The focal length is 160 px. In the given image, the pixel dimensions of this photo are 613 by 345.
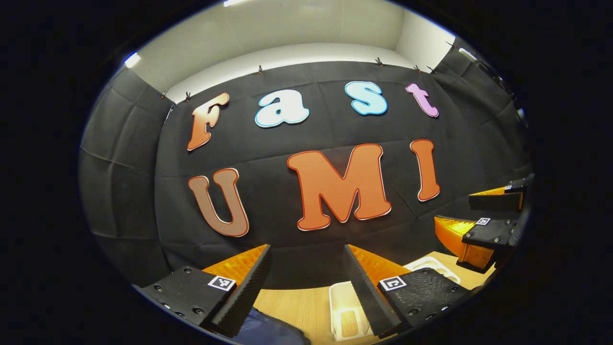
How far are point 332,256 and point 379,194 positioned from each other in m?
0.331

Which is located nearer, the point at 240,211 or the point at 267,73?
the point at 240,211

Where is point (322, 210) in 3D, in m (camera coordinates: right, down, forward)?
(0.058, 0.140, 0.524)

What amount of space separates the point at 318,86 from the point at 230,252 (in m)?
0.977

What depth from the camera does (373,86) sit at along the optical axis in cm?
61.4

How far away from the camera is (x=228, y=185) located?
503 millimetres

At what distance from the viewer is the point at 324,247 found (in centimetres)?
52.4

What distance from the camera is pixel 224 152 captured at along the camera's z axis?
0.581m

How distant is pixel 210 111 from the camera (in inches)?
24.94

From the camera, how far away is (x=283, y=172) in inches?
21.85

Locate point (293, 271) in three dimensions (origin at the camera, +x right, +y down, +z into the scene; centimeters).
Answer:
(-5.3, 46.3, 52.5)

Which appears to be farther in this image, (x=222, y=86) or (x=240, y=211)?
(x=222, y=86)

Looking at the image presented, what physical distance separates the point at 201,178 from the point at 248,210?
27.3cm

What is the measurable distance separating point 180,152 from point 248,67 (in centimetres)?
76.5

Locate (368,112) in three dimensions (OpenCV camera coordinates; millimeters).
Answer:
(272, -312, 580)

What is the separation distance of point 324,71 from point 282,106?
1.208 feet

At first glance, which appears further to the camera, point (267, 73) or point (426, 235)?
point (267, 73)

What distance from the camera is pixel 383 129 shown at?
561 mm

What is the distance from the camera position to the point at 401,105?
1.921 feet

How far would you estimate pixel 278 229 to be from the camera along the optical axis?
1.715 feet

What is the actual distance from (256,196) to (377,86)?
831mm
